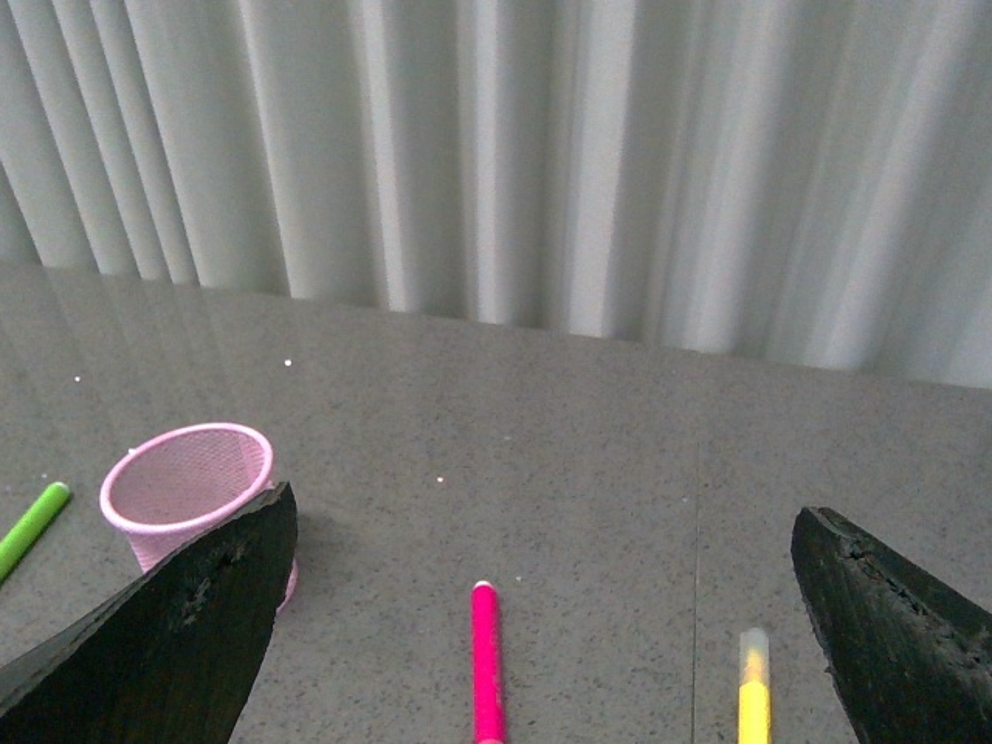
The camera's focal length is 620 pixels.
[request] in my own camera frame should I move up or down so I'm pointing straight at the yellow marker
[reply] down
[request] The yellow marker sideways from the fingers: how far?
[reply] 0.128 meters to the right
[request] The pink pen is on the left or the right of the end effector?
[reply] left
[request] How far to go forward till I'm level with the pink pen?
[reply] 0.176 meters
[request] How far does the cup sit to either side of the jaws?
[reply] 0.199 meters to the left
